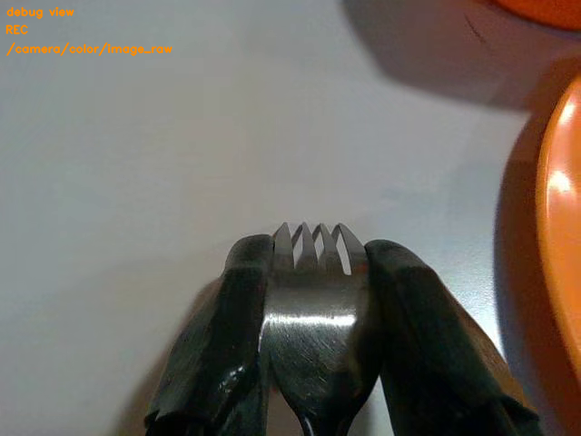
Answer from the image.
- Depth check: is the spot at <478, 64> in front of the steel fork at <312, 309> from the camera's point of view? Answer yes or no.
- no
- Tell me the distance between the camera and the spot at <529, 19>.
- 6.3 in
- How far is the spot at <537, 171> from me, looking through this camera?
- 4.4 in
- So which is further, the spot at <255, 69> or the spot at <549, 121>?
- the spot at <255, 69>
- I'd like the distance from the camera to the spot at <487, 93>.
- 5.6 in
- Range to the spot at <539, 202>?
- 4.2 in
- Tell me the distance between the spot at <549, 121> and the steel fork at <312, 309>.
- 4.2 in
